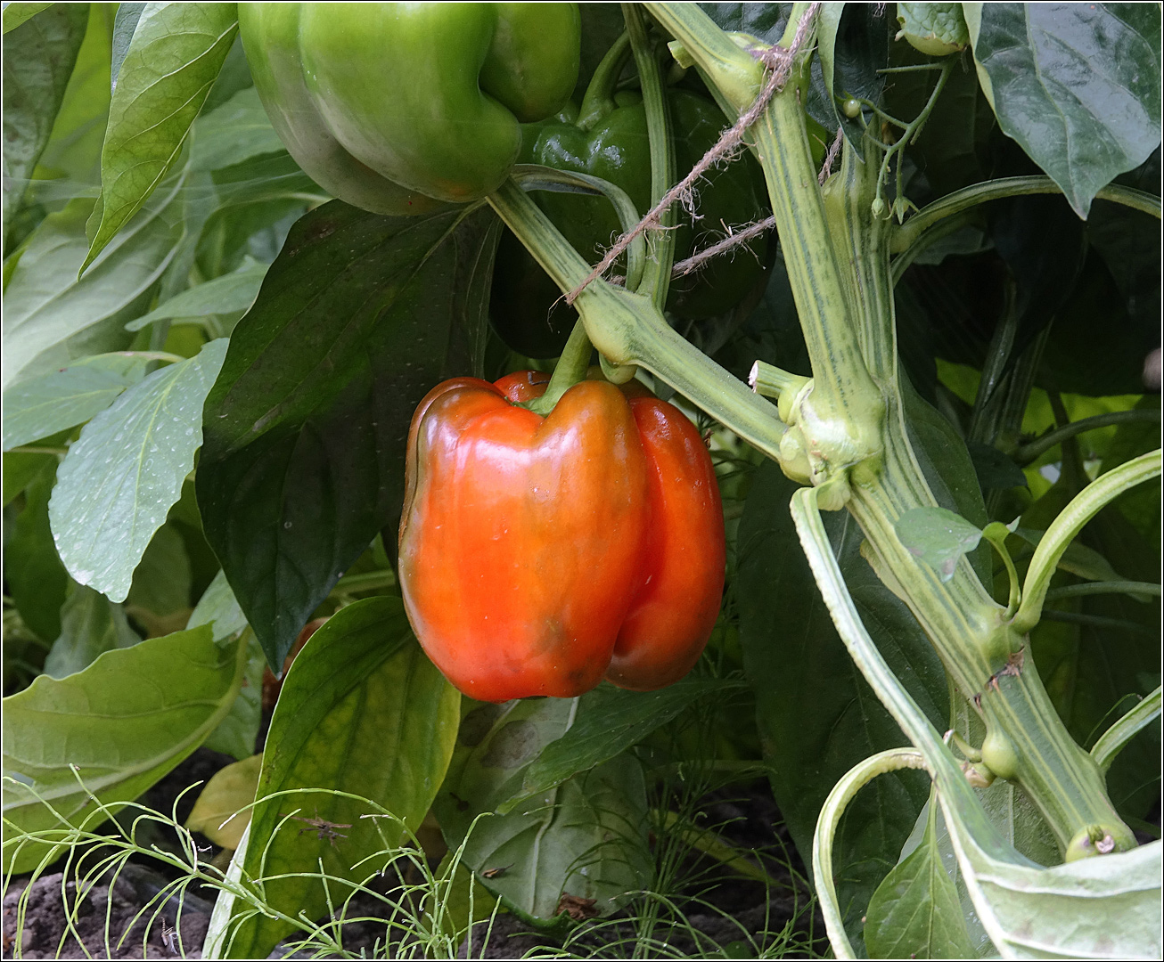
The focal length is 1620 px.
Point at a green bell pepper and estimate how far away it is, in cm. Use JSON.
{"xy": [597, 220], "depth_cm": 43.8}
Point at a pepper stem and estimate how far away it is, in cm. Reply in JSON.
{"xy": [566, 370], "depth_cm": 40.8}
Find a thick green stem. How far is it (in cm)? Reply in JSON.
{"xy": [640, 330], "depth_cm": 37.5}
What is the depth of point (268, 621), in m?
0.46
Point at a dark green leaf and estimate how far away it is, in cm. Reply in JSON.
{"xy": [828, 687], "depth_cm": 42.7}
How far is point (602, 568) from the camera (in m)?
0.38
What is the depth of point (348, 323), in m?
0.45
